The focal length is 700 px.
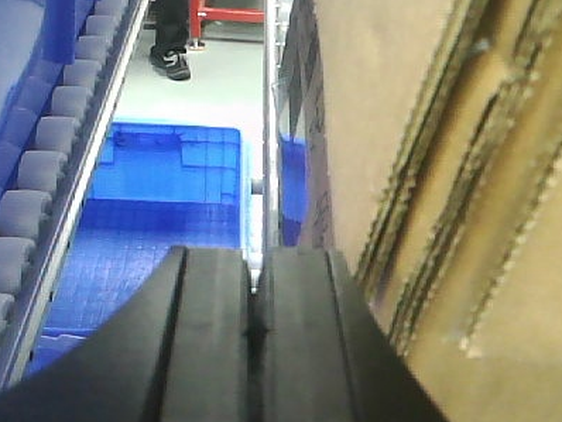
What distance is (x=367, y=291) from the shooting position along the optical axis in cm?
13.6

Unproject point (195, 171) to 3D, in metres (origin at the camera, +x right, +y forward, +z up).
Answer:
(-0.161, 1.311, 0.074)

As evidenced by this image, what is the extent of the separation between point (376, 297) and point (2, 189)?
0.895ft

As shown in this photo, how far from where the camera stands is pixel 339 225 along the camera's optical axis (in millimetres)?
162

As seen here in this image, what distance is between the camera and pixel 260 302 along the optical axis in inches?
3.76

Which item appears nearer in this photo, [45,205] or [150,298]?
[150,298]

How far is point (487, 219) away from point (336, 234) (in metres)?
0.059

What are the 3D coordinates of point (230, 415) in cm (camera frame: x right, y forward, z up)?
(-0.5, 7.5, -2.1)

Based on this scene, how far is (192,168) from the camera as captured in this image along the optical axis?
1314 mm

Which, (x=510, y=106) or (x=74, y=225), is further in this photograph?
(x=74, y=225)

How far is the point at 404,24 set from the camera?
0.418 feet

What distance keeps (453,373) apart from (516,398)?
0.046ft

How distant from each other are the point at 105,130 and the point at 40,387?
408 millimetres

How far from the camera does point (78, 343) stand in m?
0.081

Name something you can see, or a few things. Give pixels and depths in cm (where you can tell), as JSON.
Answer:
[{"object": "ribbed blue crate", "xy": [158, 206], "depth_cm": 123.4}, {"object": "pale floor", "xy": [187, 99]}]

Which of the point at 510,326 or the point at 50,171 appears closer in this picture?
the point at 510,326

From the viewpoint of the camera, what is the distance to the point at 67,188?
405mm

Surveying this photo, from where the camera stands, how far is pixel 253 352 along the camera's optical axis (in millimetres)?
86
